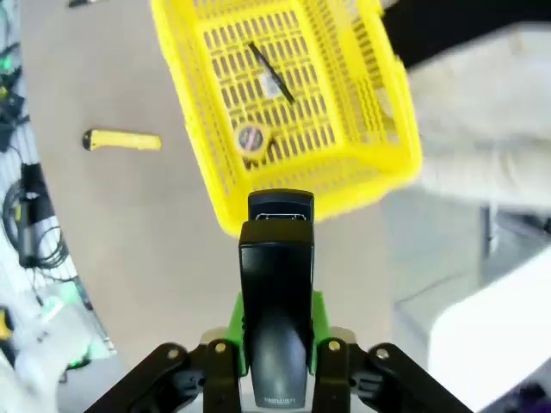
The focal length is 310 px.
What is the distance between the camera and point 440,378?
74.3 centimetres

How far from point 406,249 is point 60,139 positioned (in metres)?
1.484

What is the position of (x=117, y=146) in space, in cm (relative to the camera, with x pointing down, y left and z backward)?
(-11.7, 27.1, -48.2)

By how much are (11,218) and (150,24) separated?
59.7 cm

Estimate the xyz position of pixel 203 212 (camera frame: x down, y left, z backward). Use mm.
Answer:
(-5, 123, -526)

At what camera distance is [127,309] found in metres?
0.549

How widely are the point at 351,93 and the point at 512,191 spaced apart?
0.296 m

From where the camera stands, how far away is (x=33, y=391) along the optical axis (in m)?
0.400

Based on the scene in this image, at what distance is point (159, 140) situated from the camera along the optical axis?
1.589ft

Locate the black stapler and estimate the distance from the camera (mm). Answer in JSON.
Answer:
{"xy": [276, 318], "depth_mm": 125}

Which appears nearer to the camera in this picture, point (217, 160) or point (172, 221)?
point (217, 160)

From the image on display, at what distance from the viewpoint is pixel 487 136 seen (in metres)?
0.404

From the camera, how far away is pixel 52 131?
0.455 m

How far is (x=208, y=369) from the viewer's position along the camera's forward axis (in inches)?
3.93

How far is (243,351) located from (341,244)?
1.540ft

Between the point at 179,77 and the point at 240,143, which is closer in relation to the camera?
the point at 179,77

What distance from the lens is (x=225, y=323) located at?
579mm

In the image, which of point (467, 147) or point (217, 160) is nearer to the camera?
point (217, 160)

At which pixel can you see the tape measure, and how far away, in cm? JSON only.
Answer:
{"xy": [250, 138], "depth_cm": 47.8}
